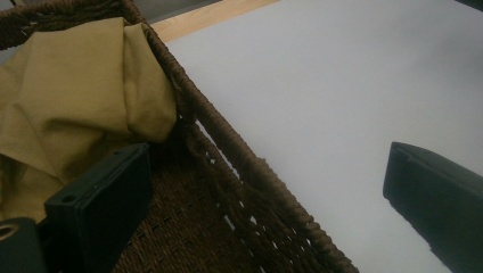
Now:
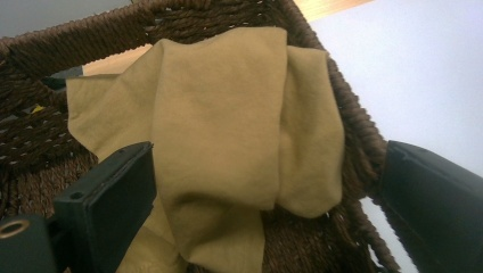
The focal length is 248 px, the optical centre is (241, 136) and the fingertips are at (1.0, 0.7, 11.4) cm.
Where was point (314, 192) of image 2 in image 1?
[154, 115]
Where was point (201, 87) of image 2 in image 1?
[60, 54]
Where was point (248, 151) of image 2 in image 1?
[98, 90]
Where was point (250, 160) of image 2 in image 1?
[99, 95]
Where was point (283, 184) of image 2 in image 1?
[130, 112]
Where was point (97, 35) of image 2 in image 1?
out of view
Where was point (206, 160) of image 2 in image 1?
[66, 97]
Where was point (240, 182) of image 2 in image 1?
[93, 109]
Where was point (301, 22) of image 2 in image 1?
[134, 12]
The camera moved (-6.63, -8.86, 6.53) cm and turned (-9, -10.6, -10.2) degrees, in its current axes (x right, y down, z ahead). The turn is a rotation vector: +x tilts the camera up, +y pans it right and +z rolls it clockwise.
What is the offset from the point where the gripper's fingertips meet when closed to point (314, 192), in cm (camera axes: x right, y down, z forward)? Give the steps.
Match in image 1: (154, 115)
Lens distortion: small
With the camera's turn undone = (154, 115) rotated by (9, 10.6, 10.2) degrees = (209, 66)
Disparity in y = 66 - 192 = -126 px
Pixels from centre = 66 - 136 = -70 px
Depth = (focal length * move down - pixels from centre * move ahead) / disparity = (248 * (-8.86) - (-70) * 6.53) / (-126) = (-2197.28 - (-457.1)) / (-126) = -1740.18 / (-126) = 13.8 cm
Right of the camera = (x - centre x) * depth / focal length = (314 - 241) * 13.8 / 248 = 4.1 cm
Down from the camera = (y - centre y) * depth / focal length = (192 - 136) * 13.8 / 248 = 3.1 cm
From the fingertips = (right, down, depth) - fingertips = (4.1, 3.1, 13.8) - (1.0, 0.7, 11.4) = (3.1, 2.4, 2.4) cm
Between the fingers? no
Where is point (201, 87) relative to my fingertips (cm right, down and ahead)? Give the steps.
Match in image 1: (60, 54)
Lens distortion: small
With the camera's turn undone = (60, 54) rotated by (9, 10.6, 10.2) degrees = (132, -7)
Disparity in y = -7 - 87 = -94 px
Pixels from centre = -7 - 136 = -143 px
Depth = (focal length * move down - pixels from centre * move ahead) / disparity = (248 * (-8.86) - (-143) * 6.53) / (-94) = (-2197.28 - (-933.79)) / (-94) = -1263.49 / (-94) = 13.4 cm
Right of the camera = (x - centre x) * depth / focal length = (201 - 241) * 13.4 / 248 = -2.2 cm
Down from the camera = (y - centre y) * depth / focal length = (87 - 136) * 13.4 / 248 = -2.6 cm
From the fingertips = (right, down, depth) - fingertips = (-2.2, -2.6, 13.4) - (1.0, 0.7, 11.4) = (-3.2, -3.3, 2.0) cm
Between the fingers? no
